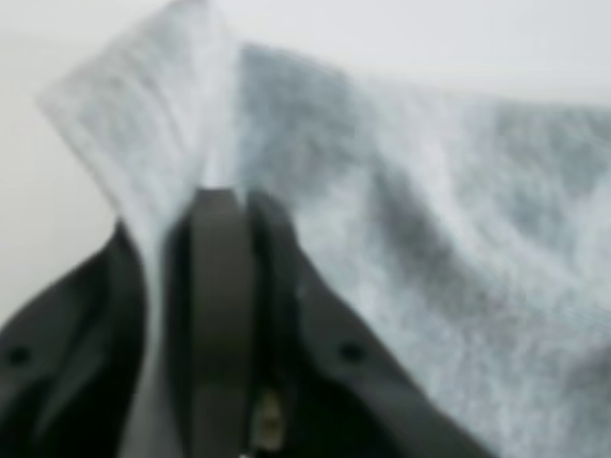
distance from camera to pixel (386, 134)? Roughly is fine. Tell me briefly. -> Roughly 6 inches from the viewpoint.
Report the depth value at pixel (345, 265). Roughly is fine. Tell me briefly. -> 6 inches, roughly.
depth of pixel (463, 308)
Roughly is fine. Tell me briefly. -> 6 inches or so.
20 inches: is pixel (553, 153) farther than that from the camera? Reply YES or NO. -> NO
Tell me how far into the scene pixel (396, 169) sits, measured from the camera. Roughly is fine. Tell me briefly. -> About 6 inches.
